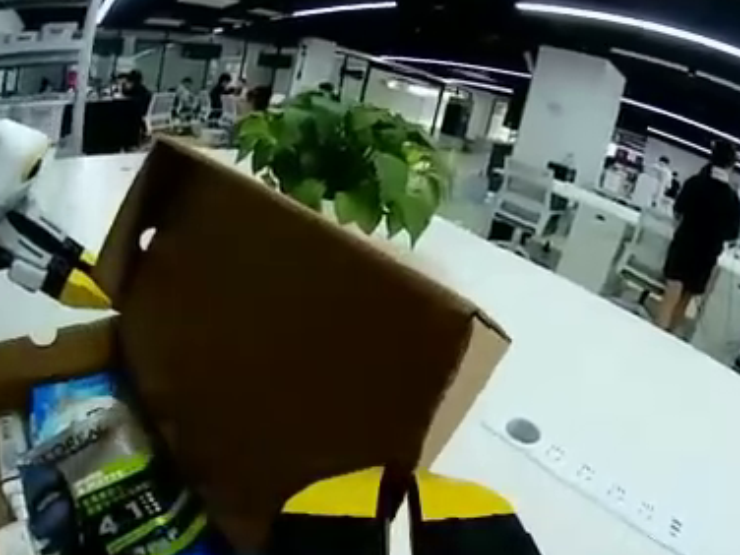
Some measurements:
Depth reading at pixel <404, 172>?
~2.0 ft
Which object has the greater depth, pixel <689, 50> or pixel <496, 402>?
Pixel <689, 50>
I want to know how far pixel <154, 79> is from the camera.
~17.6 ft
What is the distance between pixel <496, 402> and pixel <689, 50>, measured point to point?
~16.2 ft
